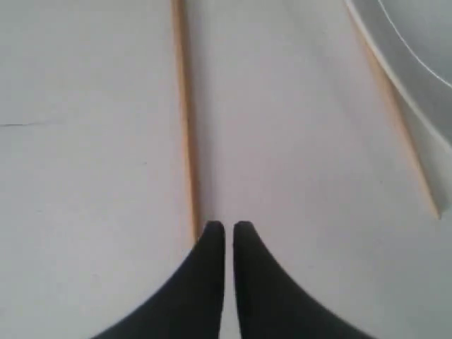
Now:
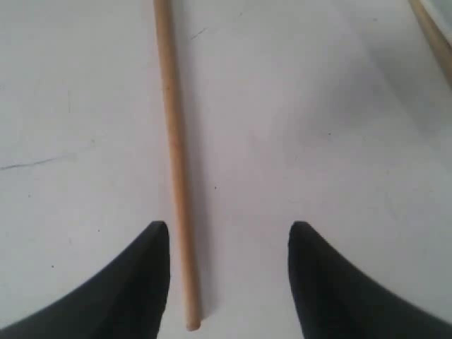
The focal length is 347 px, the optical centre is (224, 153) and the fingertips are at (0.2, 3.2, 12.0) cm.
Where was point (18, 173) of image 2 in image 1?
[14, 130]
